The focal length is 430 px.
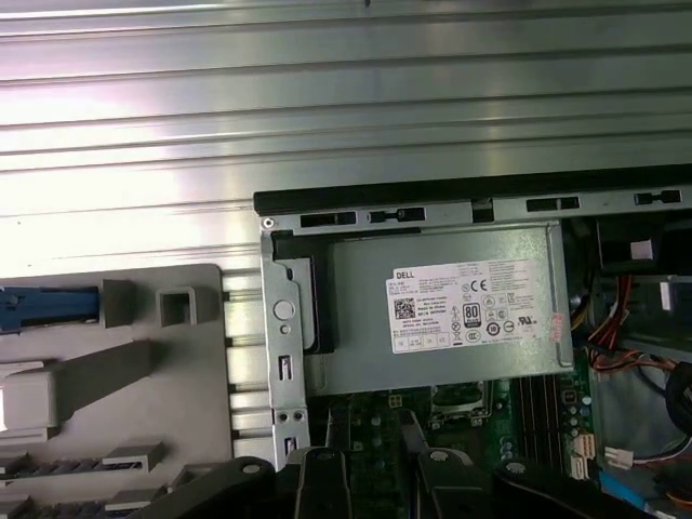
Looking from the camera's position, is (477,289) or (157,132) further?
(157,132)

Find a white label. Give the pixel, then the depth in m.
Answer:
[470,306], 0.217 m

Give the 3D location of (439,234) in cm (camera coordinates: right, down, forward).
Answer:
(4.7, -1.6, 21.7)

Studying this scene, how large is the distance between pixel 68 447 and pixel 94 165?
24.0cm

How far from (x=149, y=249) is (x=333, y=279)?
228mm

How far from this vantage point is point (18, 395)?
0.722 ft

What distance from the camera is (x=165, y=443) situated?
0.358m

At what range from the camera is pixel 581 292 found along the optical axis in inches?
12.67

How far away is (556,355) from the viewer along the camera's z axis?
21.8cm

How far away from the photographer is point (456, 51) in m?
0.387

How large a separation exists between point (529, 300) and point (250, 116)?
0.282m

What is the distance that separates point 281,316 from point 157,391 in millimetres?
222

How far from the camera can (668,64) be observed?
1.294ft

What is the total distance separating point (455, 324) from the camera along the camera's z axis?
0.711 feet

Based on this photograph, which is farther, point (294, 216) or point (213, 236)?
point (213, 236)

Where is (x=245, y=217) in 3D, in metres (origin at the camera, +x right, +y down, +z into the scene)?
(-0.087, -0.042, 0.374)

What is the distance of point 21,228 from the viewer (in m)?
0.367

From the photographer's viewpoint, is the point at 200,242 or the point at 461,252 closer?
the point at 461,252
